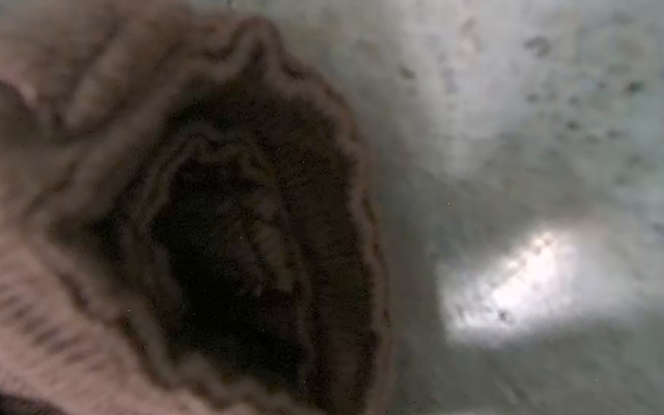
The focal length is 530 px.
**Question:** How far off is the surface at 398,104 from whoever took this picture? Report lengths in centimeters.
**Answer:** 6.0

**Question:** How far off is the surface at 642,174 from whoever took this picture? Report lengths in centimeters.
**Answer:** 4.9

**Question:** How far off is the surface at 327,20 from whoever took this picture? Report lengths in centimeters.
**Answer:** 6.0

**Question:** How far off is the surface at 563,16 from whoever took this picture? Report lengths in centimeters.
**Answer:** 4.6

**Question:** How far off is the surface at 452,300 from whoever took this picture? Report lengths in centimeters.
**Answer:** 7.0

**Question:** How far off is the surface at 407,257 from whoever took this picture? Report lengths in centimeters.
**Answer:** 7.1

